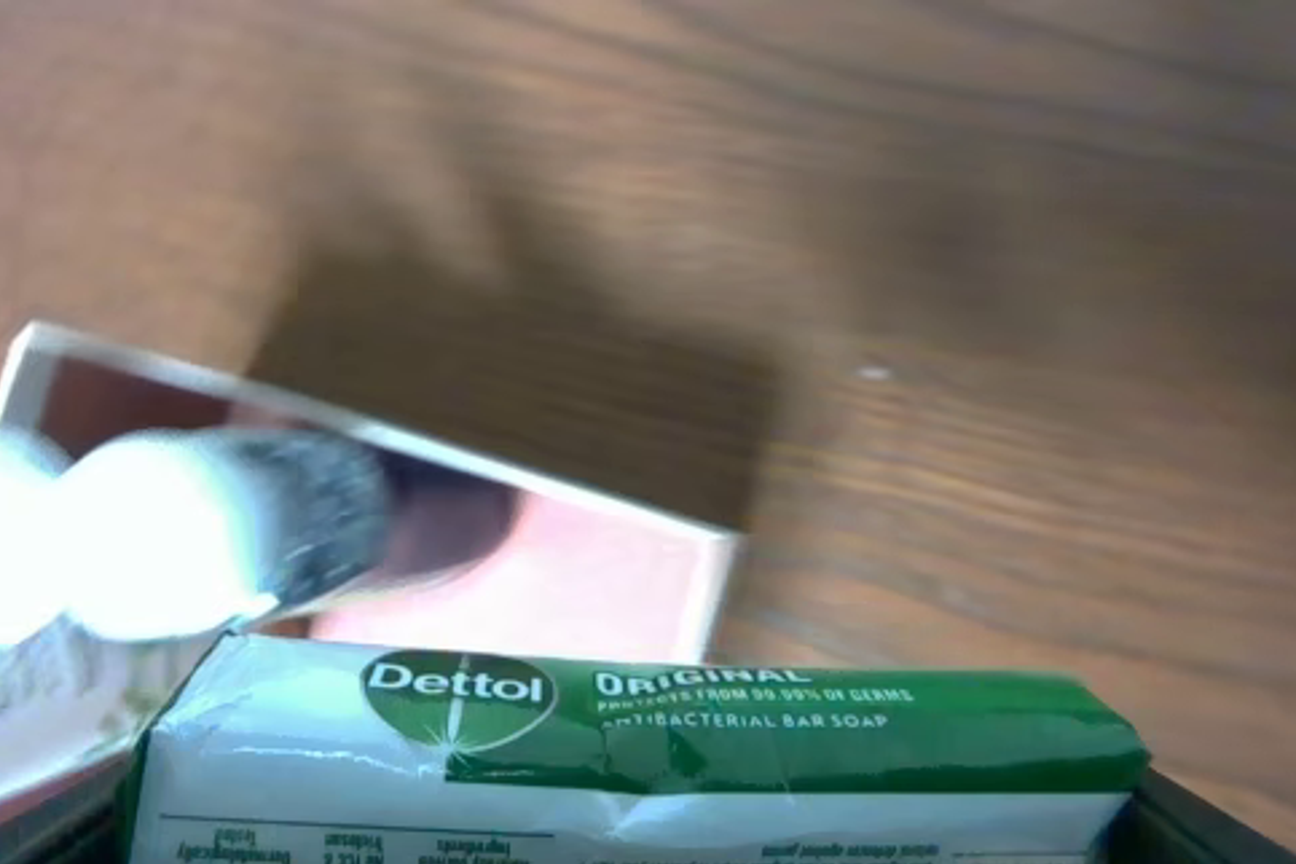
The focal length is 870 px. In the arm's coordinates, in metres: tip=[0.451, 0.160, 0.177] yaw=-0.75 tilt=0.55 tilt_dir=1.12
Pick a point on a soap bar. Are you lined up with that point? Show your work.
Soap bar: at (406, 806)
Spot straight below the gripper: (631, 798)
Offset right in the image ≈ -0.013 m
Offset up in the image ≈ 0.006 m
Image right, in the arm's axes = (cos(yaw), sin(yaw)) = (cos(-0.75), sin(-0.75)) = (0.732, -0.682)
Image up, in the arm's axes = (-sin(yaw), cos(yaw)) = (0.682, 0.732)
Move = offset right × image right + offset up × image up = -0.013 × (0.732, -0.682) + 0.006 × (0.682, 0.732) = (-0.005, 0.013) m
Goal = tip + move = (0.451, 0.160) + (-0.005, 0.013) = (0.446, 0.173) m
Distance to move = √((-0.005)² + 0.013²) = 0.014 m
Lined up (within 0.02 m)? 0.014 < 0.02, so yes
